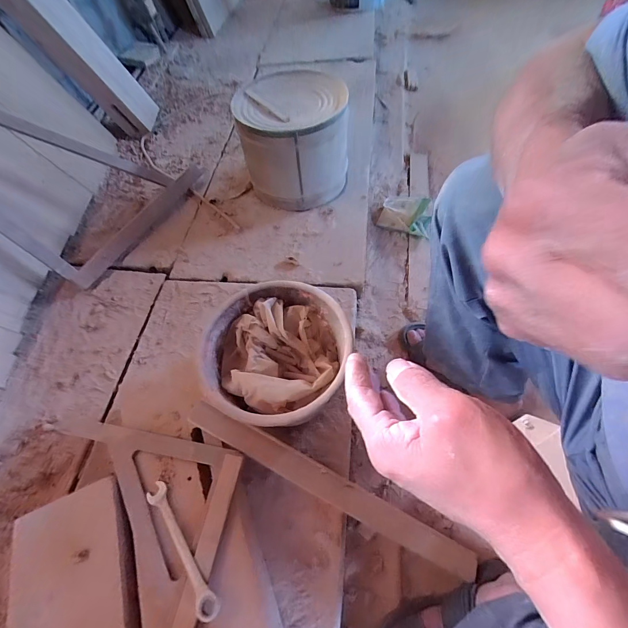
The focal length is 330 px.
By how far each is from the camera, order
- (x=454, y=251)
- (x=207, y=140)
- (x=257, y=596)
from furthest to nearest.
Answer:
(x=207, y=140) > (x=257, y=596) > (x=454, y=251)

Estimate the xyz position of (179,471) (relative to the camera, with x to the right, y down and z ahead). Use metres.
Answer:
(-0.204, 0.240, 0.496)

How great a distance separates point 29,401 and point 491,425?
2.730ft

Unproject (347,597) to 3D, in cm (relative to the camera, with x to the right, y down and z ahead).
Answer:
(5.3, 44.7, 51.3)

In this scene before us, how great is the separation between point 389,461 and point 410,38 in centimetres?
163.7

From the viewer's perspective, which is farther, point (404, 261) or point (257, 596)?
point (404, 261)

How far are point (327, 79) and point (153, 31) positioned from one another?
3.502ft

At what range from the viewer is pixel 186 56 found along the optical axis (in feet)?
4.355

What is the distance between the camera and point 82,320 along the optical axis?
747 millimetres

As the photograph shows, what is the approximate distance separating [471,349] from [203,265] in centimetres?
62.6

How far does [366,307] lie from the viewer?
0.790 meters

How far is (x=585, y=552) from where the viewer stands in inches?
5.63

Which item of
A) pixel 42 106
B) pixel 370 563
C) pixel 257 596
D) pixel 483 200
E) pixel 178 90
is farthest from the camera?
pixel 178 90

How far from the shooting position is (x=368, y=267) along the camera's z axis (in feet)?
2.778

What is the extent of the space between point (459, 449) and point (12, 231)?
90.9 cm

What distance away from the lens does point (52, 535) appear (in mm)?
456

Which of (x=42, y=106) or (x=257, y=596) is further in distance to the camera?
(x=42, y=106)

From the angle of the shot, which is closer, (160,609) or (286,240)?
(160,609)

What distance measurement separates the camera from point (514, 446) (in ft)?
0.518

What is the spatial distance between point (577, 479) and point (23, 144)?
124.0 cm

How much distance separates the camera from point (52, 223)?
33.06 inches

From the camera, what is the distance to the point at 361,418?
0.213 m

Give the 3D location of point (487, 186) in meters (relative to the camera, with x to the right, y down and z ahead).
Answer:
(0.177, -0.130, 0.333)
